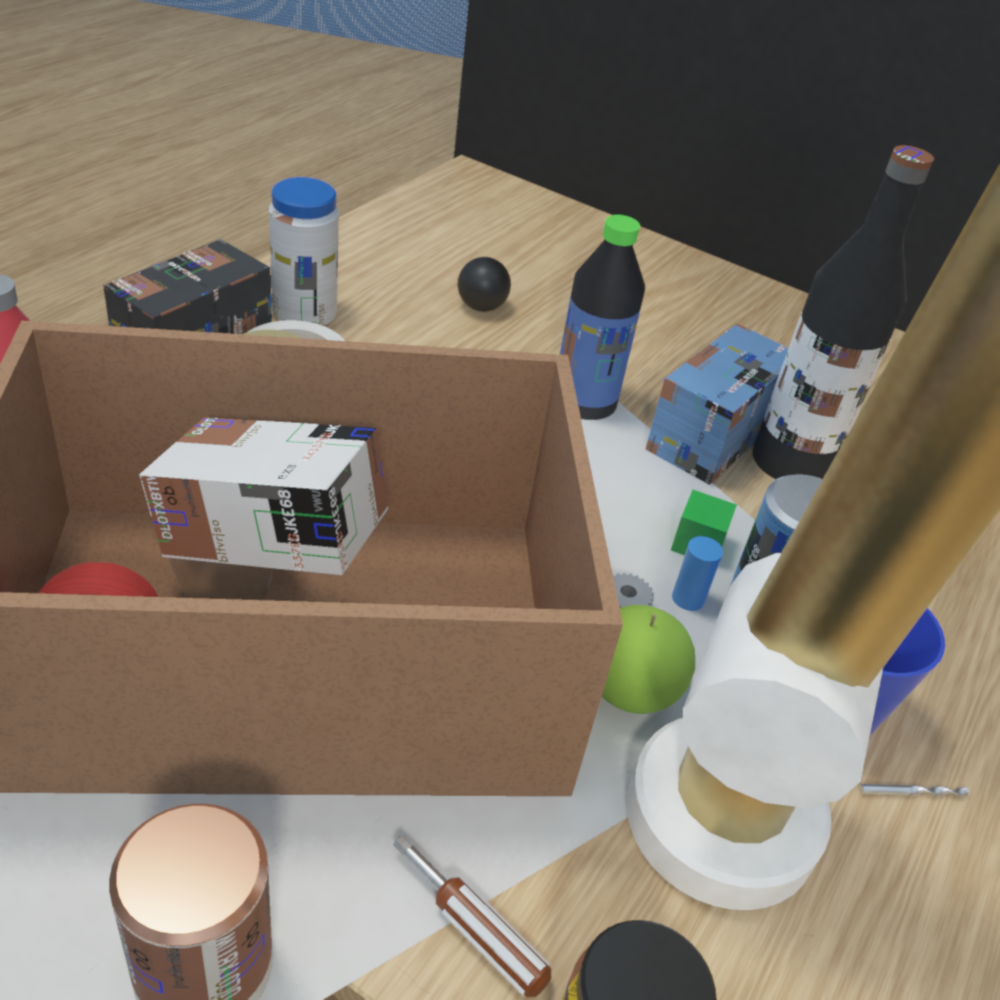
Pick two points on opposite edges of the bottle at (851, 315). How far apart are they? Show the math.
Physical span ~ 7.4 cm
Edge pixels: (808, 296), (892, 333)
Span in pixels = sqrt((892 - 808)**2 + (333 - 296)**2) = 92 px
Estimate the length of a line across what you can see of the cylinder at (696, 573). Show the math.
Physical span ~ 6.1 cm
Edge pixels: (685, 609), (709, 538)
Span in pixels = sqrt((709 - 685)**2 + (609 - 538)**2) = 75 px
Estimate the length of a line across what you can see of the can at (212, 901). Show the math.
Physical span ~ 7.3 cm
Edge pixels: (112, 907), (269, 899)
Span in pixels = sqrt((269 - 112)**2 + (907 - 899)**2) = 157 px
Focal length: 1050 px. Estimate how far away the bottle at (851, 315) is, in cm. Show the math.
Depth = focal length * physical span / span in pixels = 1050 * 7.4 / 92 = 84.5 cm
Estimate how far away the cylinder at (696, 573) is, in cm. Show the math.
Depth = focal length * physical span / span in pixels = 1050 * 6.1 / 75 = 85.4 cm
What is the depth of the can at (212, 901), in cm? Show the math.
Depth = focal length * physical span / span in pixels = 1050 * 7.3 / 157 = 48.8 cm
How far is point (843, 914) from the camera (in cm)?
65.1
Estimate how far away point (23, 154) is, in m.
2.562
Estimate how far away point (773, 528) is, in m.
0.750
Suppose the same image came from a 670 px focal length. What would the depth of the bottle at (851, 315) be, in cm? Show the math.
Depth = focal length * physical span / span in pixels = 670 * 7.4 / 92 = 53.9 cm
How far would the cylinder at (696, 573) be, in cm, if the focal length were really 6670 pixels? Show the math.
Depth = focal length * physical span / span in pixels = 6670 * 6.1 / 75 = 542.5 cm
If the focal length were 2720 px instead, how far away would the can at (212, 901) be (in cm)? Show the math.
Depth = focal length * physical span / span in pixels = 2720 * 7.3 / 157 = 126.5 cm
